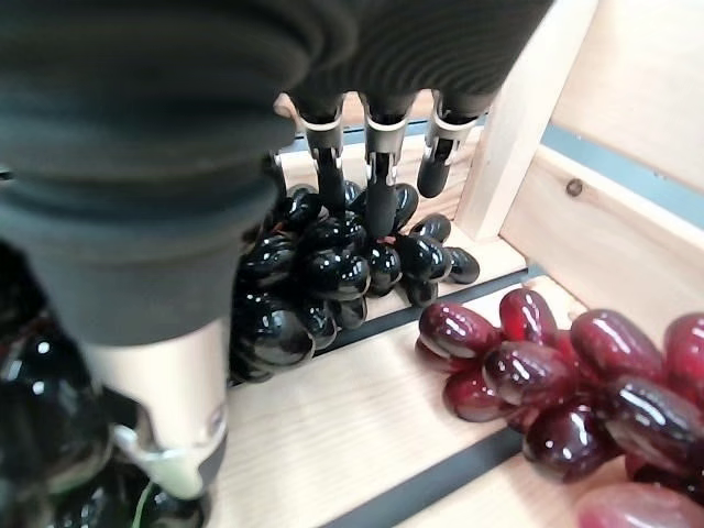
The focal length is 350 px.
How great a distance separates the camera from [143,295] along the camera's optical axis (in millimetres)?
56

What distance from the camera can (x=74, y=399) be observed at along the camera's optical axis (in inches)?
3.22

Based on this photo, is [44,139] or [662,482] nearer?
[44,139]

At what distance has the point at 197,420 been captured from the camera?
74 millimetres

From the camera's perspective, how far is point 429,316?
148mm

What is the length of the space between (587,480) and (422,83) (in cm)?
14.5

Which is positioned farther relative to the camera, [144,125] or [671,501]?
[671,501]

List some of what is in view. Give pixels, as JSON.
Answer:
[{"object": "black grapes", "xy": [318, 275]}, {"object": "red grapes", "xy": [572, 385]}]

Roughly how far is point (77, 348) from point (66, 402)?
1.3 centimetres

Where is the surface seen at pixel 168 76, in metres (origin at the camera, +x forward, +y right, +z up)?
(0.041, -0.019, 0.024)

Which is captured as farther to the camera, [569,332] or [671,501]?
[569,332]

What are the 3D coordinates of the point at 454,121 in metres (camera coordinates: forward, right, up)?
(0.120, 0.041, 0.055)

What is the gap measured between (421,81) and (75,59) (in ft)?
0.194

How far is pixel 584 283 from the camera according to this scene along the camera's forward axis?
0.210 m

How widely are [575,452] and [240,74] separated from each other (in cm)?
13.3

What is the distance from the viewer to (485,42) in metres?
0.061

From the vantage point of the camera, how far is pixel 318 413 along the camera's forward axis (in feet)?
0.471

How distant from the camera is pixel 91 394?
83 millimetres
